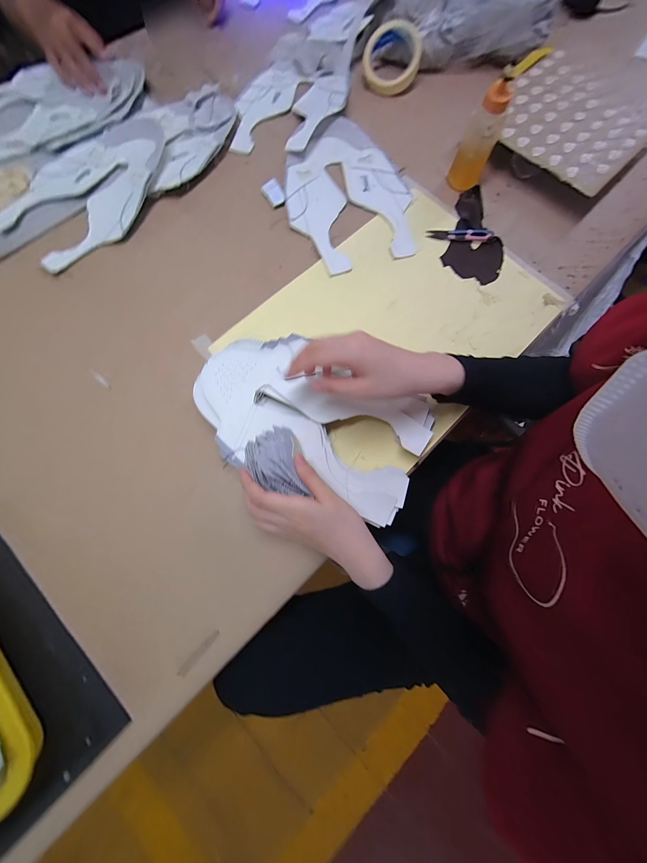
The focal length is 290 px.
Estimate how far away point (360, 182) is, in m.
0.468
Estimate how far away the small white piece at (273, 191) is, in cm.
46.5
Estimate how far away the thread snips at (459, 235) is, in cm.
45.9
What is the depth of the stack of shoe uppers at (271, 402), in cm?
34.2
